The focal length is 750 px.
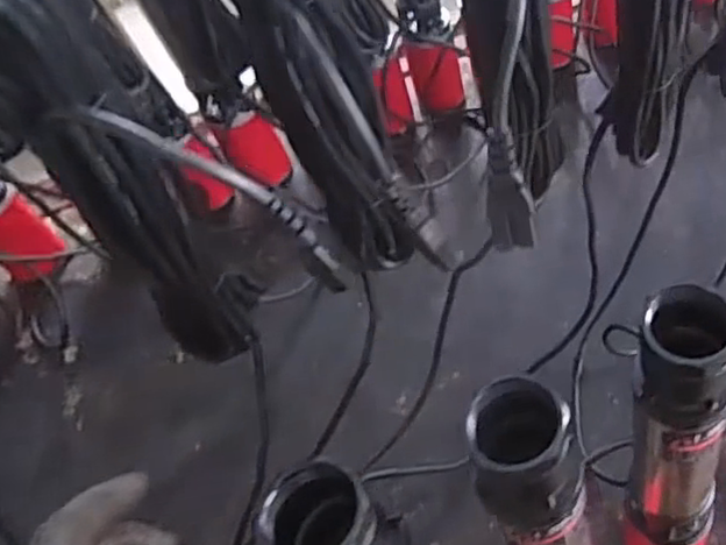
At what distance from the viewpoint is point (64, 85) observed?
38.1 centimetres

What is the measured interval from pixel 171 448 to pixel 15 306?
326 millimetres

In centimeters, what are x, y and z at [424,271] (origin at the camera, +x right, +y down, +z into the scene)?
(8.3, -0.3, 93.4)

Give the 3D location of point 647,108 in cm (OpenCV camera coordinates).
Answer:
(22.1, -12.8, 54.1)

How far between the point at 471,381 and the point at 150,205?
535mm

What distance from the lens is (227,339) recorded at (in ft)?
1.868

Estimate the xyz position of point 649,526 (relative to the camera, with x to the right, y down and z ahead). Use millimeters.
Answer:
(234, 207, 583)

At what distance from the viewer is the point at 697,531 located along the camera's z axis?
1.923 ft

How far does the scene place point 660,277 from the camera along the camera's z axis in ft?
2.894

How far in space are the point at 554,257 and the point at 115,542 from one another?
0.655 meters

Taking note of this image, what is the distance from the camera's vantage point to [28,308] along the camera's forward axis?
3.675 feet

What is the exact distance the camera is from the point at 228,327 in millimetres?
566

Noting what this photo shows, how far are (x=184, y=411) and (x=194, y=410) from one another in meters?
0.011

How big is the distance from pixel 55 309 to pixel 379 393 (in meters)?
0.447

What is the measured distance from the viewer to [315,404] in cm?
91.7

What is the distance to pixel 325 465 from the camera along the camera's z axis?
1.330 ft

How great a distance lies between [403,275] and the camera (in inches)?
36.86
